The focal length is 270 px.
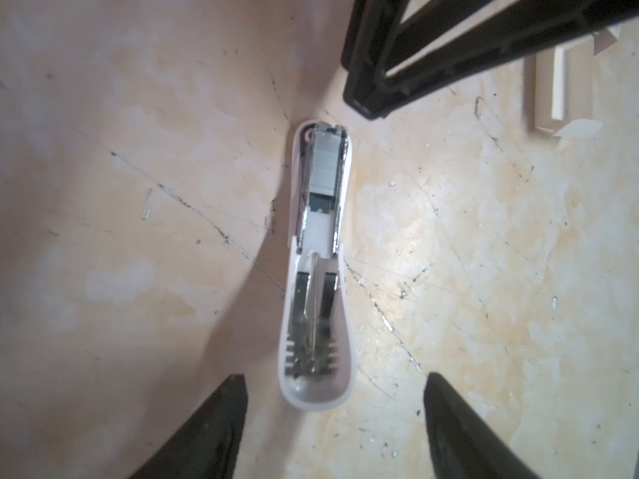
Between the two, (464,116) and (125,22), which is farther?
(464,116)

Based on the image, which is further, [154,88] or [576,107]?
[576,107]

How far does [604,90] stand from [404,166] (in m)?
0.170

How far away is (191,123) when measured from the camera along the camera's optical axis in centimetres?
12.2

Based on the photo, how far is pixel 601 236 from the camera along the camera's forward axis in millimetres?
173

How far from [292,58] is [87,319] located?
139 mm

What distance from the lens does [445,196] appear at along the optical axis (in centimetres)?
14.8

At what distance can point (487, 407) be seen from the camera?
0.496ft

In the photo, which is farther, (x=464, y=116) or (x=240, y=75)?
(x=464, y=116)

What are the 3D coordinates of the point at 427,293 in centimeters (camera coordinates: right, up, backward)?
(6.0, -2.8, -14.5)

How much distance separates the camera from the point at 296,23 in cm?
13.3

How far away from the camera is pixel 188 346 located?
120 mm

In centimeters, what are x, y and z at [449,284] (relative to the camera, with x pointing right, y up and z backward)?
(7.4, -2.4, -14.8)

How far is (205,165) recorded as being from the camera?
12.3 centimetres

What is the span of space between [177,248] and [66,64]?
8.0 cm

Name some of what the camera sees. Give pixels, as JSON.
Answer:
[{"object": "white stapler", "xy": [317, 315]}]

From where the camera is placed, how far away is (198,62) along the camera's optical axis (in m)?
0.123
